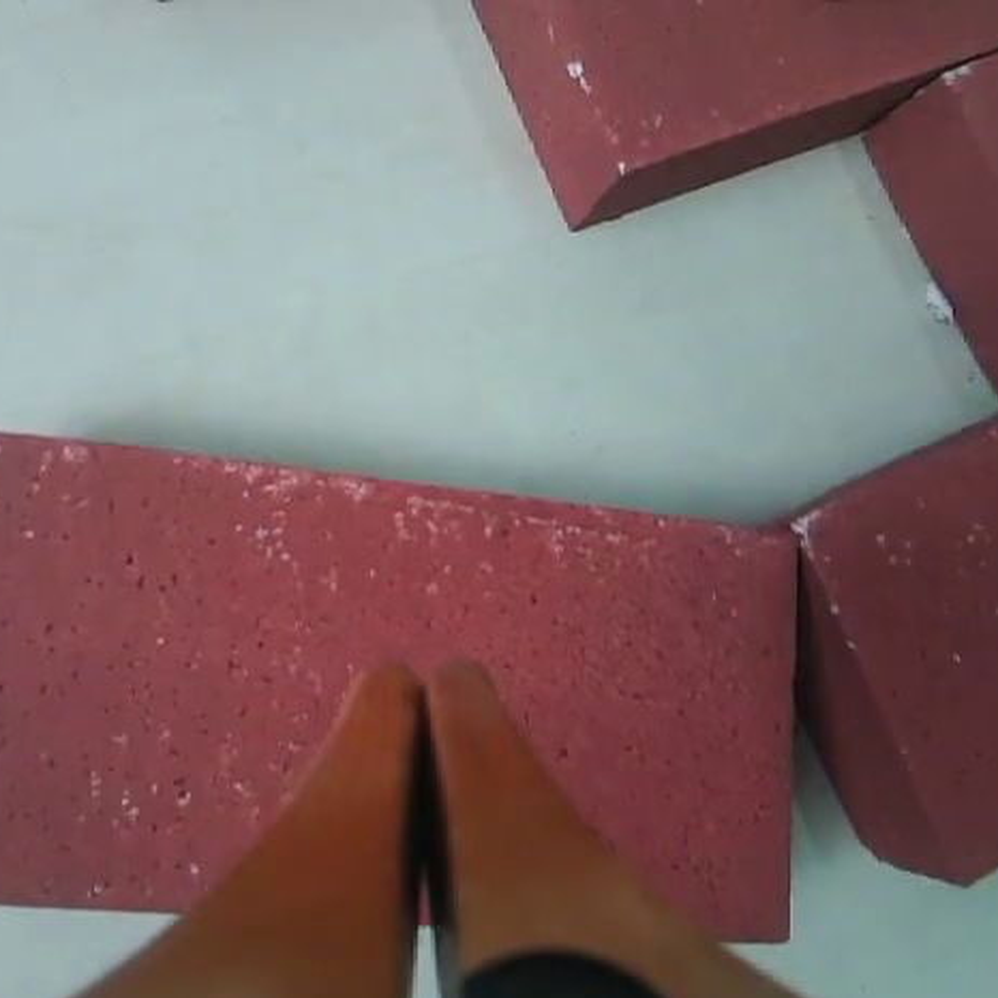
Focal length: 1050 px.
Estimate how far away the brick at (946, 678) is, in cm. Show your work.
Actual size: about 13.3 cm
Opposite edges: (946, 442), (946, 879)
Size in the image = 879 - 442 = 437 px
Depth = focal length * actual size / size in the image = 1050 * 13.3 / 437 = 32.0 cm
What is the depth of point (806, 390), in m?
0.388
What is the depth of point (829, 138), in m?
0.395
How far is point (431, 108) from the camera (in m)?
0.379
